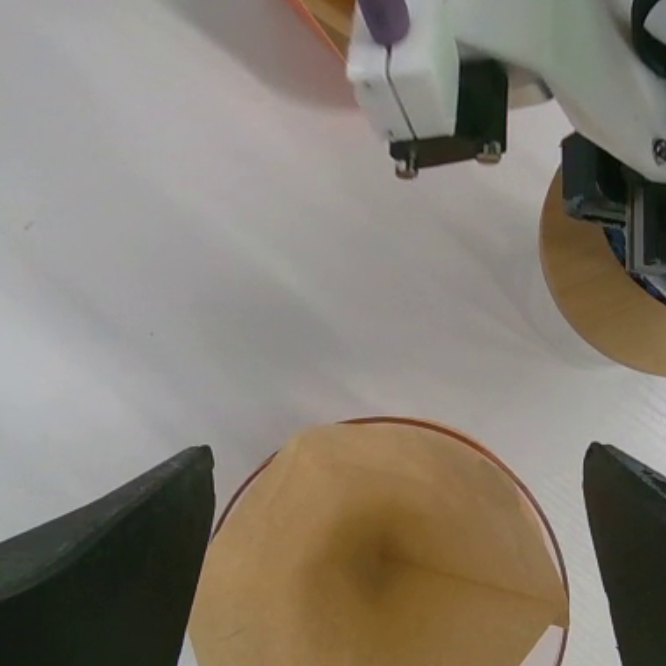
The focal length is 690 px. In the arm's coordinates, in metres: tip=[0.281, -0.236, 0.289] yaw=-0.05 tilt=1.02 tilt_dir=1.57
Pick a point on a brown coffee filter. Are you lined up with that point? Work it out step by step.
Brown coffee filter: pixel (644, 336)
Where the gripper would land if lowered straight down: (418, 462)
Gap right in the picture ≈ 0.091 m
Gap up in the picture ≈ 0.052 m
Picture right, in the arm's axes = (cos(yaw), sin(yaw)) = (cos(-0.05), sin(-0.05)) = (0.999, -0.050)
Picture up, in the arm's axes = (-sin(yaw), cos(yaw)) = (0.050, 0.999)
Move = gap right × picture right + gap up × picture up = 0.091 × (0.999, -0.050) + 0.052 × (0.050, 0.999) = (0.094, 0.047) m
Target = tip + move = (0.281, -0.236) + (0.094, 0.047) = (0.375, -0.189) m
Distance to move = √(0.094² + 0.047²) = 0.105 m
Lined up (within 0.02 m)? 0.105 ≥ 0.02, so no
